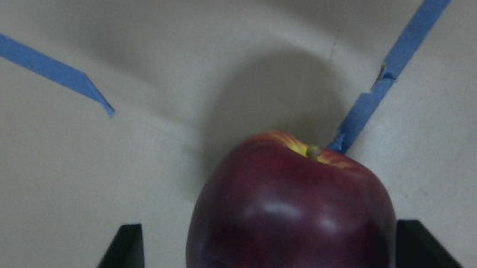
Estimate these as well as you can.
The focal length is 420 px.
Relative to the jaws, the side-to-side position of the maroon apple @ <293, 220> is 0.007 metres right.
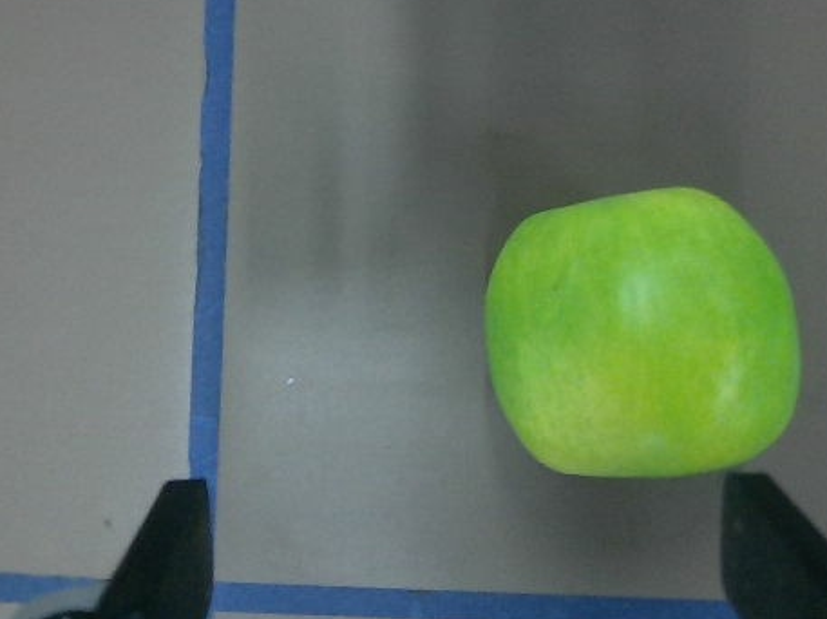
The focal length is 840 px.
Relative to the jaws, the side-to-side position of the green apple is 0.046 metres right.
